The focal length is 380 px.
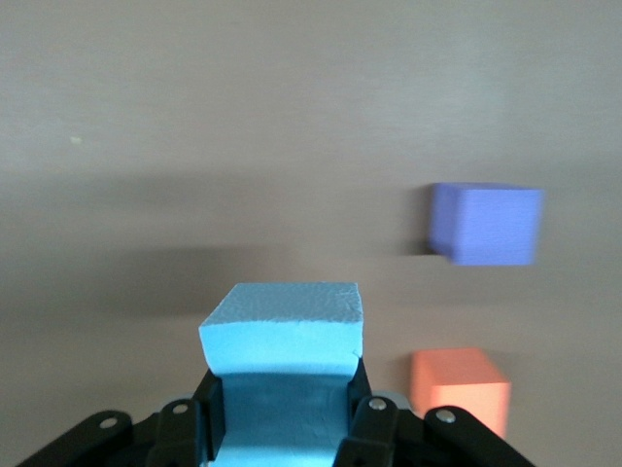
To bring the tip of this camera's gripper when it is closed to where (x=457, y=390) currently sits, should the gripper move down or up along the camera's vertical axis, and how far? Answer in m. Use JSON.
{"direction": "down", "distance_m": 0.073}

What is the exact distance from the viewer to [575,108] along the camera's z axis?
32.0 cm

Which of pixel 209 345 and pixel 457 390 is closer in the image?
pixel 209 345

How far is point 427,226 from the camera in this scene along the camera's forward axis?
340 mm

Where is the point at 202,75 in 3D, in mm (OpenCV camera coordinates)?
(-90, -129, 303)

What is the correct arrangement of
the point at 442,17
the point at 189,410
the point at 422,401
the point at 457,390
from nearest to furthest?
the point at 189,410
the point at 442,17
the point at 457,390
the point at 422,401

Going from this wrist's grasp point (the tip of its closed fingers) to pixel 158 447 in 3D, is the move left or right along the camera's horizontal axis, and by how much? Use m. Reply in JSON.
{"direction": "left", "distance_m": 0.027}

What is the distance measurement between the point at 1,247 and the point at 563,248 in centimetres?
51.1

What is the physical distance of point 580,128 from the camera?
0.325 m

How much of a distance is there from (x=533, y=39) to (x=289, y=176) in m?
0.230

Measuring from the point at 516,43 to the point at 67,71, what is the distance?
365mm

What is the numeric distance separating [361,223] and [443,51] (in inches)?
6.18

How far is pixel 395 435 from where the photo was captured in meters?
0.101

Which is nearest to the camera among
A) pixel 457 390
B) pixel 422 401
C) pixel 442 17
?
pixel 442 17

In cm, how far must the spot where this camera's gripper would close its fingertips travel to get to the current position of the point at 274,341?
4.7

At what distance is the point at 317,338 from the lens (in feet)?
0.402

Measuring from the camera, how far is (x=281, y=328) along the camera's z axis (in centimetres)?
12.3

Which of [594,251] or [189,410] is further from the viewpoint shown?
[594,251]

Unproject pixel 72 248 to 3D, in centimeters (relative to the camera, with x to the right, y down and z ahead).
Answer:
(-21.5, 1.2, 33.2)

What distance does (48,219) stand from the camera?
325 millimetres

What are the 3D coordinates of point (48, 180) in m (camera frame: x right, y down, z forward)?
(-0.226, -0.046, 0.317)

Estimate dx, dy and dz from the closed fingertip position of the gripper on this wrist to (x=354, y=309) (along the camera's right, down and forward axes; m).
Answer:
(0.025, -0.033, -0.028)

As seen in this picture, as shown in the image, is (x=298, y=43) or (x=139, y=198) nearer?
(x=298, y=43)

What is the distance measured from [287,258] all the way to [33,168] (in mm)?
228

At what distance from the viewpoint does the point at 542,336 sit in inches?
14.69

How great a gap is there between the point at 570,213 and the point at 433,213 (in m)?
0.129

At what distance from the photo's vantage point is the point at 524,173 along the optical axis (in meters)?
0.332
